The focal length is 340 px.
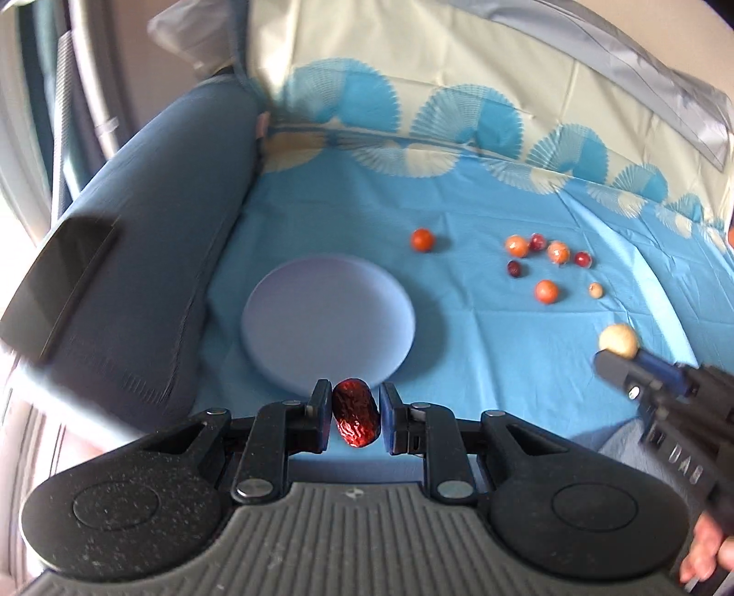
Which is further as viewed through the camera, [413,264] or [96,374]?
[413,264]

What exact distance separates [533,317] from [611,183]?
24.86 inches

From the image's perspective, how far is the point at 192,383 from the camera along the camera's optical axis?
1.070ft

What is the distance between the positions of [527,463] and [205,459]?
7.5 centimetres

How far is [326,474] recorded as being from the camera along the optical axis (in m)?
0.300

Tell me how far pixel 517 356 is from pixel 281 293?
1.028 ft

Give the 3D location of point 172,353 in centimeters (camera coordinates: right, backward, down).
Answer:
(-18.6, -30.6, 4.8)

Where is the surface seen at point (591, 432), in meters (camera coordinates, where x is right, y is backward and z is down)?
(0.297, -0.337, 0.160)

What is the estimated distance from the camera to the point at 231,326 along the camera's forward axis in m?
0.382

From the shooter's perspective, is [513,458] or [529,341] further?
[529,341]

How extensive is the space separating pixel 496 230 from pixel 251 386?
0.475 meters

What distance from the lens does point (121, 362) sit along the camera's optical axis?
234 mm

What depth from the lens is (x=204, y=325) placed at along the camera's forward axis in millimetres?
388

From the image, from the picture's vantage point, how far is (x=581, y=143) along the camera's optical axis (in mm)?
648

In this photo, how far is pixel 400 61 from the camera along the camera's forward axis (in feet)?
1.828

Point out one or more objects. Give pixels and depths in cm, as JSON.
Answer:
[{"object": "blue cloth", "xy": [504, 366], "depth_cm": 39.5}, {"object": "pale lilac plate", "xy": [328, 318], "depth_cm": 41.4}, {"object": "wrinkled red date", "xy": [354, 417], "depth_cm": 12.9}]

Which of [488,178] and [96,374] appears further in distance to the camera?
[488,178]

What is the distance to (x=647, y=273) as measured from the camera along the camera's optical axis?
0.509 meters
